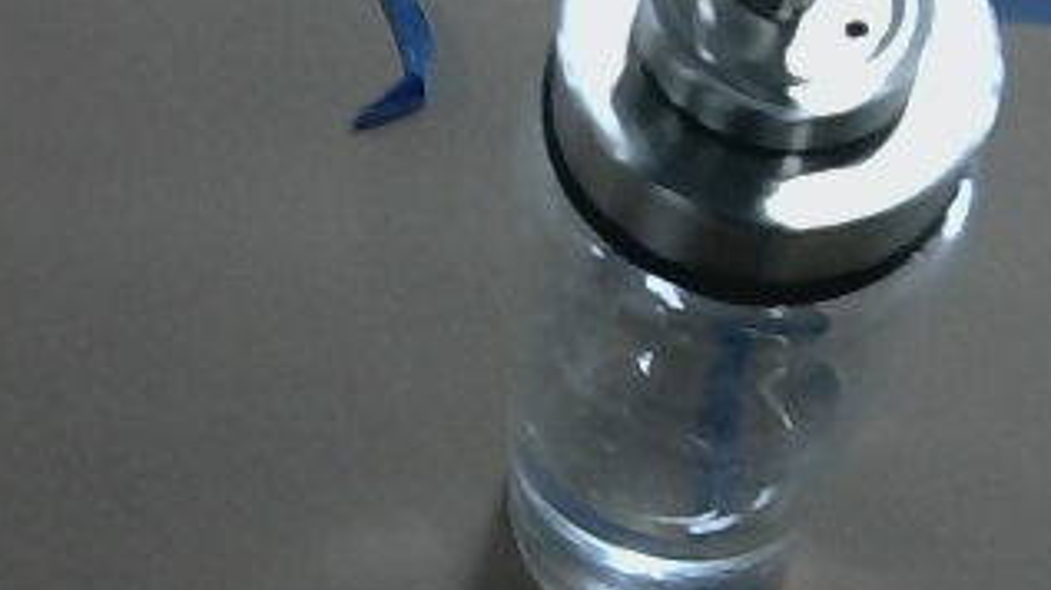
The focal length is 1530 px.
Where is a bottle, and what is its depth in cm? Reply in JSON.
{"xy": [770, 94], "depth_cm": 16.6}
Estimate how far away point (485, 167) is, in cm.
35.0
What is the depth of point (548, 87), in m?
0.184
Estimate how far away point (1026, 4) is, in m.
0.384
